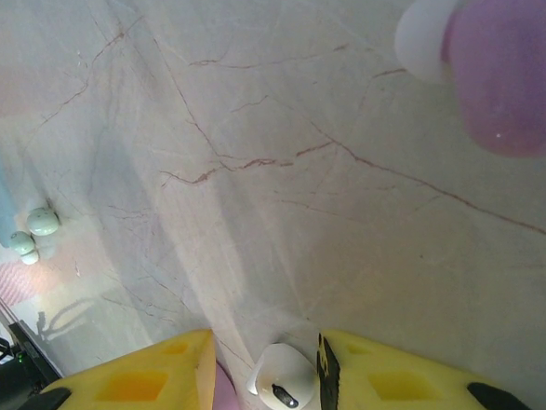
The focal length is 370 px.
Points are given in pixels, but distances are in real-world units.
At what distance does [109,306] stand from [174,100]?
141 millimetres

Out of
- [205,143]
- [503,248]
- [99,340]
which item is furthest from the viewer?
[99,340]

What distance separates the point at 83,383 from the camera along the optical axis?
6.4 cm

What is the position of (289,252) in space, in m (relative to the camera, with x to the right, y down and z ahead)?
(0.004, 0.012, 0.092)

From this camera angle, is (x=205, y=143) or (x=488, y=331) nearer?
(x=488, y=331)

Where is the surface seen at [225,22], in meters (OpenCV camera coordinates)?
(-0.011, -0.042, 0.084)

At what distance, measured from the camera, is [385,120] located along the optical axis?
2.60 inches

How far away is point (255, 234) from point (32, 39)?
0.497 ft

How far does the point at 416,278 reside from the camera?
71 millimetres

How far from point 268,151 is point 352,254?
3.1 centimetres

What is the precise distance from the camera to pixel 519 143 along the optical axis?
0.044m

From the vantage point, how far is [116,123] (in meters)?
0.133

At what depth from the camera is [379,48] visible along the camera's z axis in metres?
0.063

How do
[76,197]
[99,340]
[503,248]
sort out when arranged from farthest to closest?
[99,340]
[76,197]
[503,248]

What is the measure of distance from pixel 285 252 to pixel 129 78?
78mm

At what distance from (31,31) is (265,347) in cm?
17.2

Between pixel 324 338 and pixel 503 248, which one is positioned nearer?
pixel 503 248

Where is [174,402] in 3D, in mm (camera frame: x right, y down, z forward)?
(-16, 32, 59)

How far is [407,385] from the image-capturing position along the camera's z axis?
2.78 inches

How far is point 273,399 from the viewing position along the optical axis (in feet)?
0.307

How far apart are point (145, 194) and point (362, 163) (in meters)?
0.089

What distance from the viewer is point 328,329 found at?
8.9 centimetres

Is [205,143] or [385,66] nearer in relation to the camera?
[385,66]
